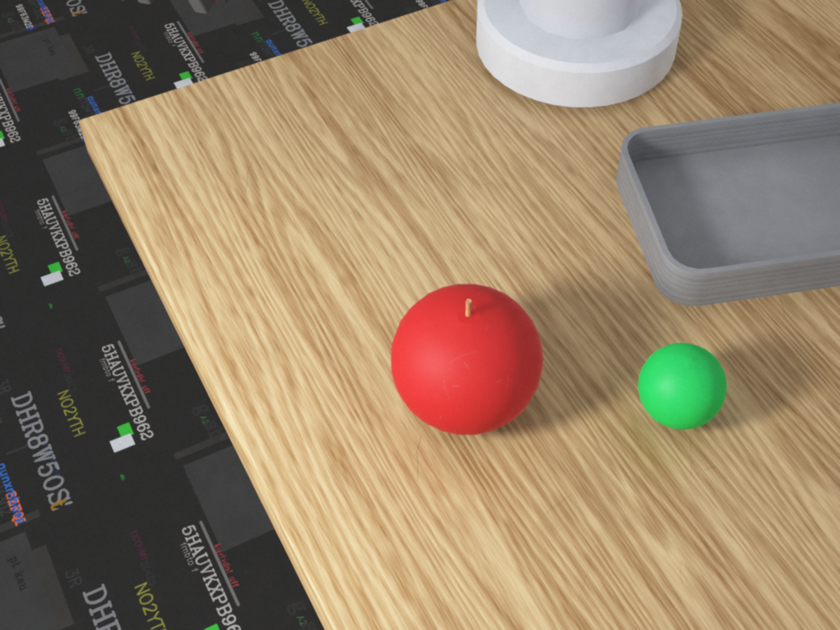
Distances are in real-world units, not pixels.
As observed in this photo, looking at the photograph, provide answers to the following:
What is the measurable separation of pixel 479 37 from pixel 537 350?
0.281 metres

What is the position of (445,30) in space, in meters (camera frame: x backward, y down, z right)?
(-0.813, -0.190, 0.017)

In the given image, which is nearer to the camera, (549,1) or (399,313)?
(399,313)

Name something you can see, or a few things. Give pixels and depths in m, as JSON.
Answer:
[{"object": "ball", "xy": [682, 386], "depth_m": 0.579}]

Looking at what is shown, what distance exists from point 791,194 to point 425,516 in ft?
0.986

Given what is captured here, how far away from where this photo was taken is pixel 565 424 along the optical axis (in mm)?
612

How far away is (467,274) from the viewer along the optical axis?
676mm

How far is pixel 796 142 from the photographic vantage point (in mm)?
737

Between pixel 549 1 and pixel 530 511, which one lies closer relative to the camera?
pixel 530 511

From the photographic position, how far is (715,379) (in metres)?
0.583

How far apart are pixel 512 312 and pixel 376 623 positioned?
0.156 metres

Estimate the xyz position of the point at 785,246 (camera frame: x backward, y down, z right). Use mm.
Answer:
(-683, -38, 205)

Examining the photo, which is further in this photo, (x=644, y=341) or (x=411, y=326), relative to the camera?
(x=644, y=341)

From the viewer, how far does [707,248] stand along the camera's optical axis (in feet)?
2.240

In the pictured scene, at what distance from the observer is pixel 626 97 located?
758 mm

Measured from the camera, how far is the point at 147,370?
1758 millimetres

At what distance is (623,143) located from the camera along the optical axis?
0.703 m

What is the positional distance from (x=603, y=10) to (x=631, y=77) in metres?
0.044
